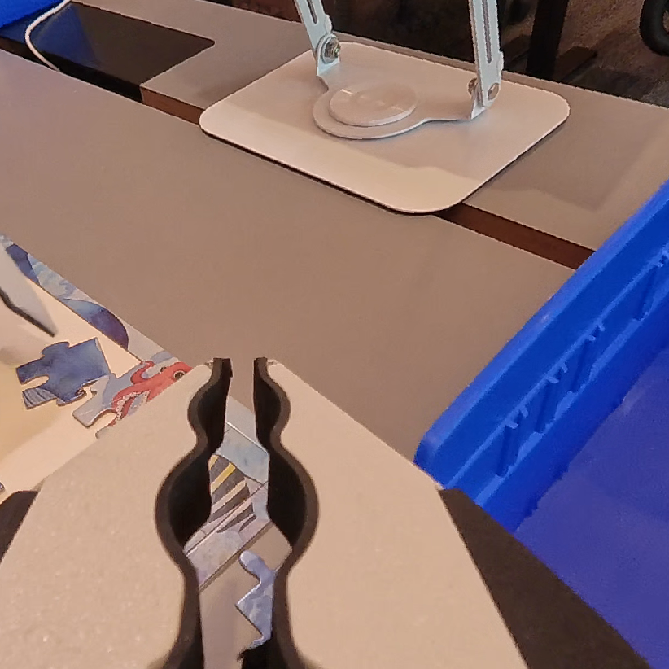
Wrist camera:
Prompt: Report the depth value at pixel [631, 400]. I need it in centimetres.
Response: 31cm

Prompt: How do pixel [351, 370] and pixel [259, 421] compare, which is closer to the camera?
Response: pixel [259, 421]

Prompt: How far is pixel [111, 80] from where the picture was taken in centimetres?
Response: 61cm

